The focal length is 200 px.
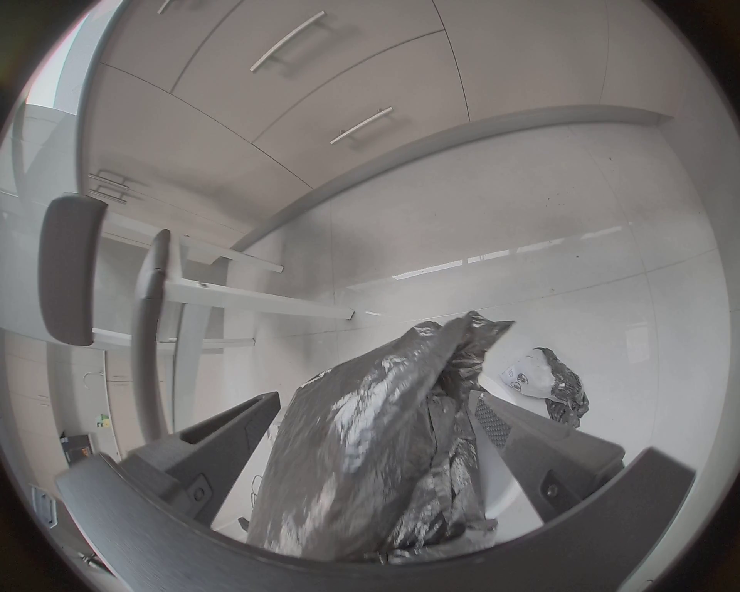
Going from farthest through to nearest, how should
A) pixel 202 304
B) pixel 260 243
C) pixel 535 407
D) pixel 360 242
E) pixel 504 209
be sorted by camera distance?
pixel 260 243, pixel 360 242, pixel 504 209, pixel 535 407, pixel 202 304

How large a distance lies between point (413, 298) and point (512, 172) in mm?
411

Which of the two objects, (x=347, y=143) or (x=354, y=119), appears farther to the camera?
(x=347, y=143)

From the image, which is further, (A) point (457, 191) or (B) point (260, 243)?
(B) point (260, 243)

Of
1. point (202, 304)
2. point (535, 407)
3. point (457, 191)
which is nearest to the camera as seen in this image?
point (202, 304)

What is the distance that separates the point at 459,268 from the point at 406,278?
127mm

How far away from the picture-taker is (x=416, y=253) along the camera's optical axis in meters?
0.48

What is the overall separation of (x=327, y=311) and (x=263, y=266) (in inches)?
14.42

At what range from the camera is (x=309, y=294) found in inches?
24.94

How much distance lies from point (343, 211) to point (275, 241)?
35.4 centimetres

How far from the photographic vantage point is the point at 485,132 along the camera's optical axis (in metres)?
0.40

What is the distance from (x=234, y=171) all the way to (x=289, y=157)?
0.518 ft

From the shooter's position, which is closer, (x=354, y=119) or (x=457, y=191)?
(x=354, y=119)

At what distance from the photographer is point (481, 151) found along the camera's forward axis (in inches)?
16.69

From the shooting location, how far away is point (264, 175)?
0.45 m

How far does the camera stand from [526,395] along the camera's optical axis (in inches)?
12.21

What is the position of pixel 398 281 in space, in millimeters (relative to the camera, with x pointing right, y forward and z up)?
(70, 490, 36)

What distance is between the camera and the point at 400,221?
1.682 feet

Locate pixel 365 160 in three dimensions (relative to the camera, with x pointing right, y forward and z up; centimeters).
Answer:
(-1.0, 45.8, 34.9)

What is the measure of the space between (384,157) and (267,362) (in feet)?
2.66

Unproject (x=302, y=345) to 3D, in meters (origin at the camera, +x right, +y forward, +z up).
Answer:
(-0.218, 0.615, -0.160)

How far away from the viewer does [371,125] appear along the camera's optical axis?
0.35 metres

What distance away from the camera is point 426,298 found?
1.474 feet
